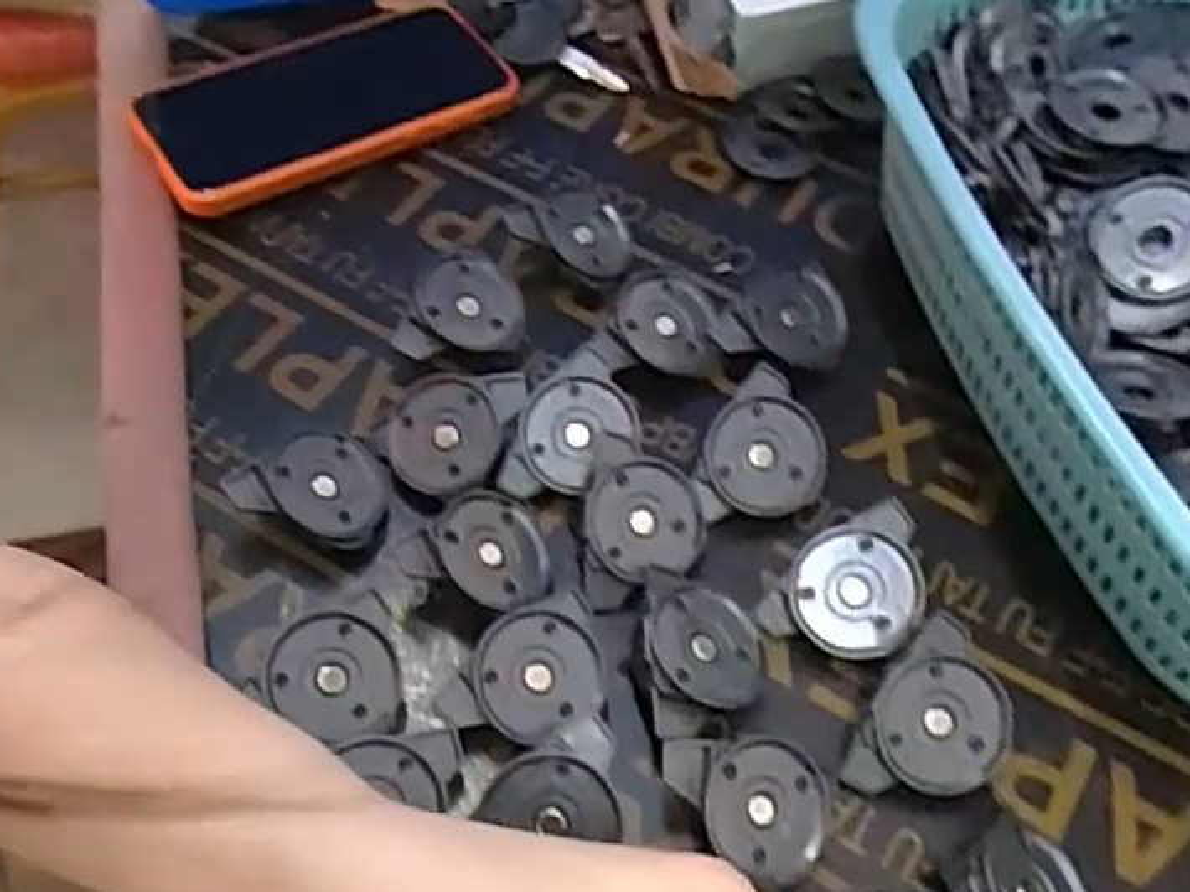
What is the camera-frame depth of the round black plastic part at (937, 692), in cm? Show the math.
Opposite edges: (955, 619), (866, 795)
Real span across the view ≈ 6.2 cm
Apparent span = √((955 - 866)² + (795 - 619)²) = 197 px
Focal length ≈ 1170 px
Depth = focal length · real span / apparent span = 1170 · 6.2 / 197 = 36.8 cm
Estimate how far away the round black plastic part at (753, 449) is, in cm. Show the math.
Opposite edges: (805, 408), (727, 507)
Real span across the view ≈ 4.5 cm
Apparent span = √((805 - 727)² + (507 - 408)²) = 126 px
Depth = focal length · real span / apparent span = 1170 · 4.5 / 126 = 41.8 cm
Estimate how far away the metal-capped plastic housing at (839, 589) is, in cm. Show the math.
Opposite edges: (754, 609), (924, 609)
Real span across the view ≈ 5.7 cm
Apparent span = 924 - 754 = 170 px
Depth = focal length · real span / apparent span = 1170 · 5.7 / 170 = 39.2 cm
